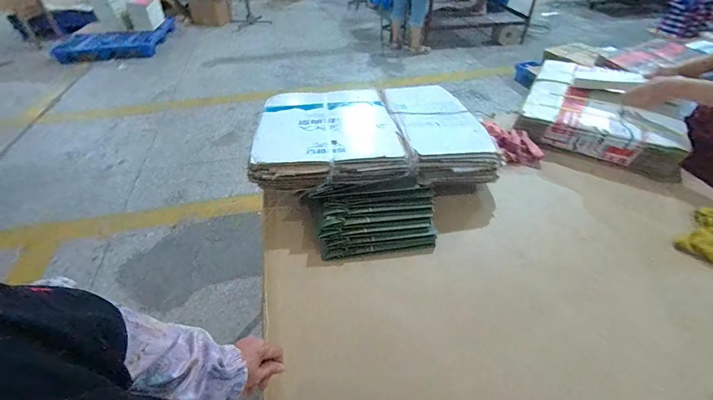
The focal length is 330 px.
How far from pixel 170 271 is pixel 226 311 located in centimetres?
37.9

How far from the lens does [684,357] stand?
1.984ft

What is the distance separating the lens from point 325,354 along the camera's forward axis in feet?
2.060

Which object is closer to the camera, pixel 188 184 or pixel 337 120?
pixel 337 120

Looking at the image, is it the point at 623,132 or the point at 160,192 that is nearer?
the point at 623,132

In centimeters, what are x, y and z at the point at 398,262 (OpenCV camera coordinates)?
(9.5, 14.2, 76.1)

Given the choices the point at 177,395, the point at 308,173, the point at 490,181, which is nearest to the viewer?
the point at 177,395

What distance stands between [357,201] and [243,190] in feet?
5.208

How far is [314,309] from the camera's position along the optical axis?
0.686 metres

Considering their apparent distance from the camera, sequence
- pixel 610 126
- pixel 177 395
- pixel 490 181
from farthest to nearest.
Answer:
pixel 610 126
pixel 490 181
pixel 177 395

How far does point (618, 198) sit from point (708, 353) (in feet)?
1.321

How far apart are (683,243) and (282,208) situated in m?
0.982

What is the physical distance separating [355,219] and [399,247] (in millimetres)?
122

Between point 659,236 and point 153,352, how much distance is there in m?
1.059

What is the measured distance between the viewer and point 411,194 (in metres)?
0.810

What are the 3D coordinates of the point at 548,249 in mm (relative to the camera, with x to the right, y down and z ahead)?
(443, 115, 767)

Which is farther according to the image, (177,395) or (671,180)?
(671,180)

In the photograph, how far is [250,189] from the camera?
2195mm

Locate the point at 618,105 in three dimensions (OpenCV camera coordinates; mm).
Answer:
(859, -311, 1092)

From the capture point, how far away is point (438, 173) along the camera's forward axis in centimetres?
82.8

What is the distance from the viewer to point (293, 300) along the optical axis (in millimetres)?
693

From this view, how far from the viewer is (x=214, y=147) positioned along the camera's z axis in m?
2.641

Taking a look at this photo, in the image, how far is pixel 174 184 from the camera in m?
2.305
